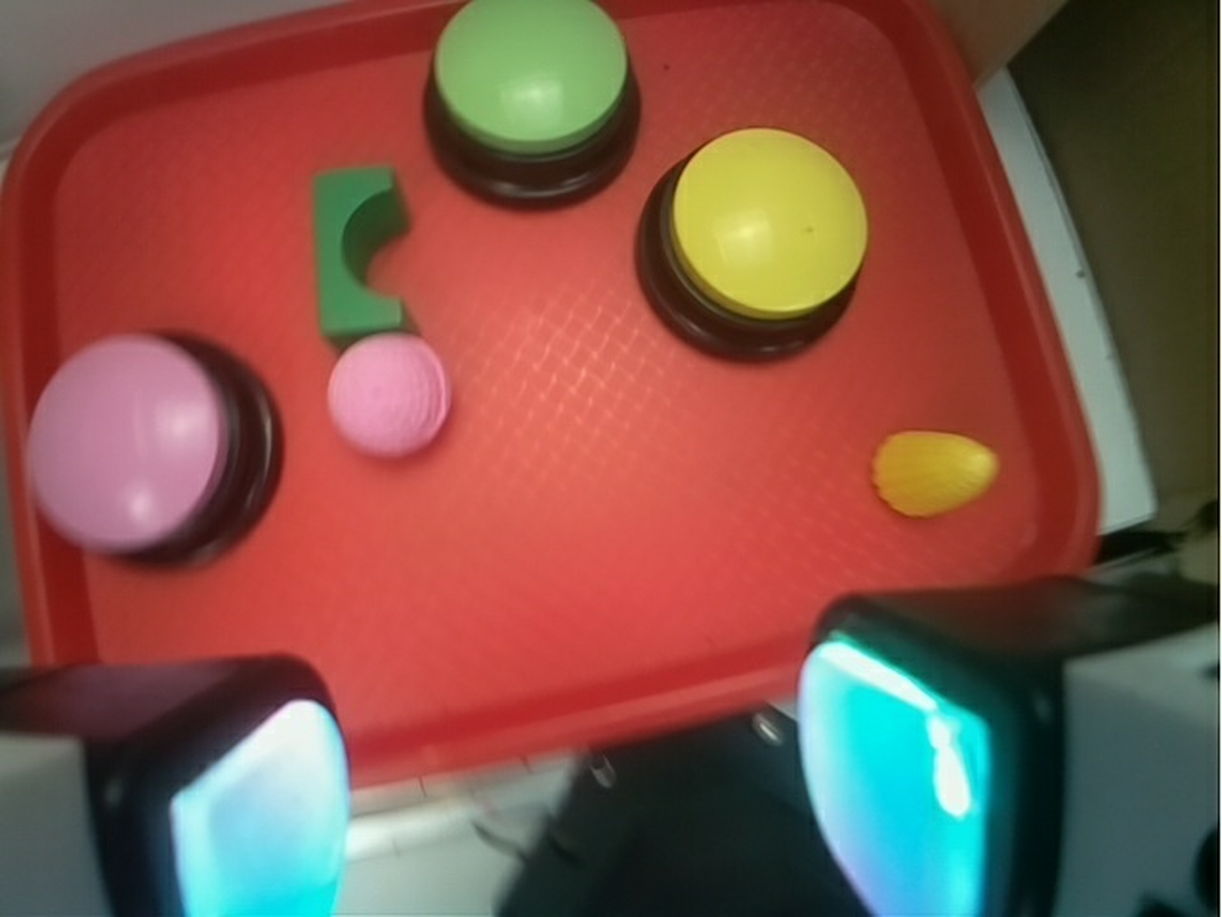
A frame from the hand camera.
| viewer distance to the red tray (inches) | 9.4 |
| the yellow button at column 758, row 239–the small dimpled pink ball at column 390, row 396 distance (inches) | 5.4 |
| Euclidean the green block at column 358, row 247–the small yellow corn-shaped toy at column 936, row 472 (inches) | 8.9 |
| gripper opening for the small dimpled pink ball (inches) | 1.6 |
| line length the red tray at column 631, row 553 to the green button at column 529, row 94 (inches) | 6.8 |
